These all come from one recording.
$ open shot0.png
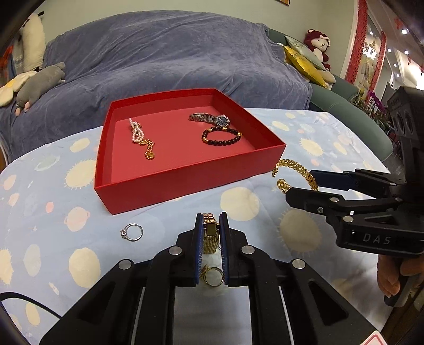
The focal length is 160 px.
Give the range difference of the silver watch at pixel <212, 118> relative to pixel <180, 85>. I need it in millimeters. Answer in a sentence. I'd say -369 mm.
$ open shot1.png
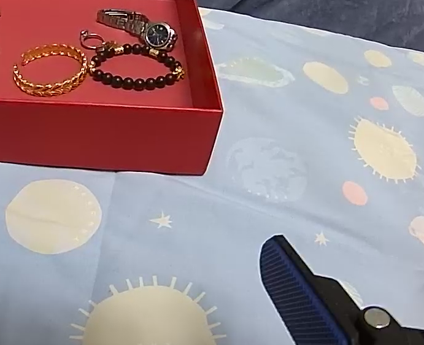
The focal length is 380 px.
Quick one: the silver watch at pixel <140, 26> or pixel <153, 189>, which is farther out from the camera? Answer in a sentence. The more distant is the silver watch at pixel <140, 26>.
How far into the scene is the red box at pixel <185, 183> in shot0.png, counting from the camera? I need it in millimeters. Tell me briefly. 178 mm, roughly.
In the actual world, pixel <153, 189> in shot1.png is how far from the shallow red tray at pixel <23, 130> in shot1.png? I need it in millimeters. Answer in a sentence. They're about 79 mm apart.
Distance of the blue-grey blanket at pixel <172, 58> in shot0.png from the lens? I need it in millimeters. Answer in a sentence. Its depth is about 830 mm.
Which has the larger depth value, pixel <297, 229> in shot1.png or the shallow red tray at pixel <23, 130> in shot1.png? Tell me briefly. Pixel <297, 229> in shot1.png, by depth.
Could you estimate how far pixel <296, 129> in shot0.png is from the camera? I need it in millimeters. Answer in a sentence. It's roughly 368 mm from the lens.
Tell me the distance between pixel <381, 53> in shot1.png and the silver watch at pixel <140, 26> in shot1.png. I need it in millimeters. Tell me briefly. ~283 mm
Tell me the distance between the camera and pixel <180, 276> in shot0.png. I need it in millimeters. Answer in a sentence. It's about 62 mm away.
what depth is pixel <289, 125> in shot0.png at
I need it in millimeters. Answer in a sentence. That's 379 mm.
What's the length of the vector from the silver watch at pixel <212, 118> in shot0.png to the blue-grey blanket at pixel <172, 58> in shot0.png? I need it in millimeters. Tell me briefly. Best guess: 875 mm.
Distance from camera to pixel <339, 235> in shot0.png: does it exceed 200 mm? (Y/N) N
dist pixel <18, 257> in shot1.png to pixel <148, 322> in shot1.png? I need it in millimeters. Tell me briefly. Straight line: 71 mm.
